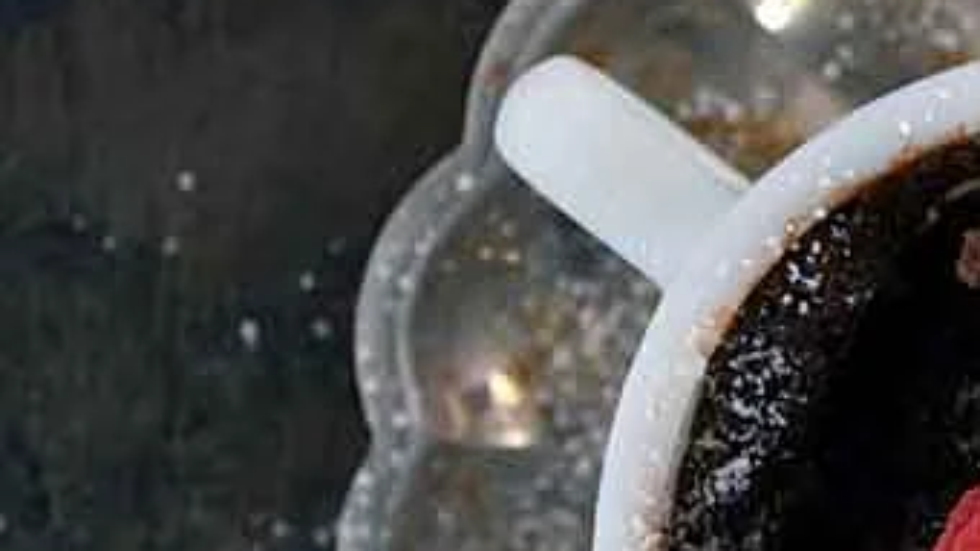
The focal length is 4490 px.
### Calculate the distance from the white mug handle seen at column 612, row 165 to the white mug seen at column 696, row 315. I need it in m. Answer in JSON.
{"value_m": 0.015}

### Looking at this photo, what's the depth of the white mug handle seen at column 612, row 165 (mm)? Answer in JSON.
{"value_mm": 371}

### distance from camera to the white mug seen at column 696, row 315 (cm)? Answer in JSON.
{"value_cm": 36.7}

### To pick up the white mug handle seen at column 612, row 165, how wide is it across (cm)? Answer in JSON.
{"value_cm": 1.1}

